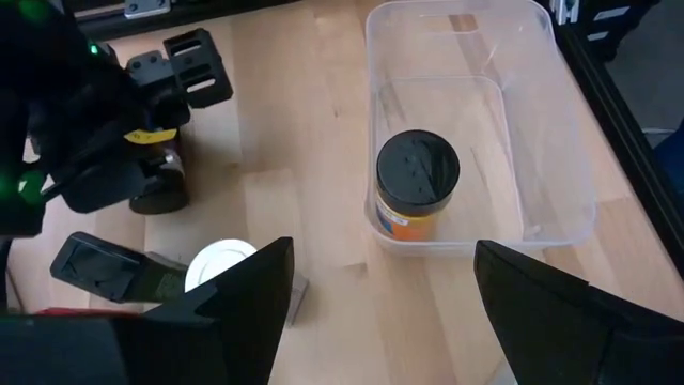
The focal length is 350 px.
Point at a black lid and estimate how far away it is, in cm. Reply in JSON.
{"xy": [419, 167], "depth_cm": 18.6}
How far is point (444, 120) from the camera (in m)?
0.325
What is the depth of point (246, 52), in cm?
36.9
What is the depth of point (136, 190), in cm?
21.2
